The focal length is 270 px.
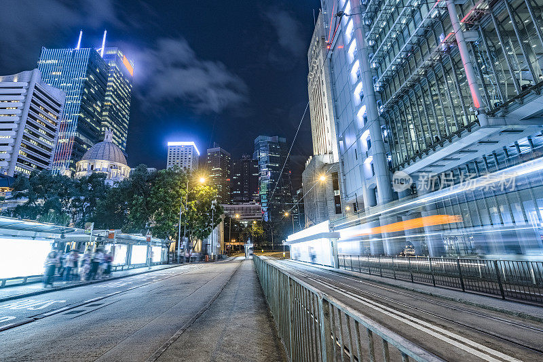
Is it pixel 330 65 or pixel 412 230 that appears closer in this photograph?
pixel 412 230

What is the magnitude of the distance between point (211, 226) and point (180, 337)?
47098 millimetres

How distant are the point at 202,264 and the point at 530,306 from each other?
35.5m

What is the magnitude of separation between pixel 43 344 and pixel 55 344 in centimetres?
22

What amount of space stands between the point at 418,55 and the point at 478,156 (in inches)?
446

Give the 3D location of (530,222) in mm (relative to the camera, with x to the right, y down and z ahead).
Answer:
(16491, 2615, 17188)

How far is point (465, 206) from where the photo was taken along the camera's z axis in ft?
78.7

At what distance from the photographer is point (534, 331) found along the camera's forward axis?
5.73 meters

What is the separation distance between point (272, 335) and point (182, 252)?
39392 mm

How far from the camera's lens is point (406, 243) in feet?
67.8

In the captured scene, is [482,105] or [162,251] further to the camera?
[162,251]

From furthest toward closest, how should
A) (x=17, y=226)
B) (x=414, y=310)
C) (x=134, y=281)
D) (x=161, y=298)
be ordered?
1. (x=134, y=281)
2. (x=17, y=226)
3. (x=161, y=298)
4. (x=414, y=310)

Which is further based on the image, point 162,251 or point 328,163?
point 328,163

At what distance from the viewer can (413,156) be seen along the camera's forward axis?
27547 millimetres

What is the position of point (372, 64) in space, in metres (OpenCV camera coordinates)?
(13.35, -15.42, 35.75)

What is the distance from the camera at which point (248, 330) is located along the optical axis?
5895mm

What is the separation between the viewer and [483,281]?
32.9ft

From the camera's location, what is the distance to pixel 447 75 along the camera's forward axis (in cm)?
2364

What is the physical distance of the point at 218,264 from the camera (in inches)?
1433

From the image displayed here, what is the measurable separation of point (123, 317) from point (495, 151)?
2829cm

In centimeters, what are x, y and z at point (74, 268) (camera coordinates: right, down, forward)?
(-1199, 534, 1641)

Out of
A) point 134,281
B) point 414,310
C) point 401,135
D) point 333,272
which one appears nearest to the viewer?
point 414,310

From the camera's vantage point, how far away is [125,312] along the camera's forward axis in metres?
7.88
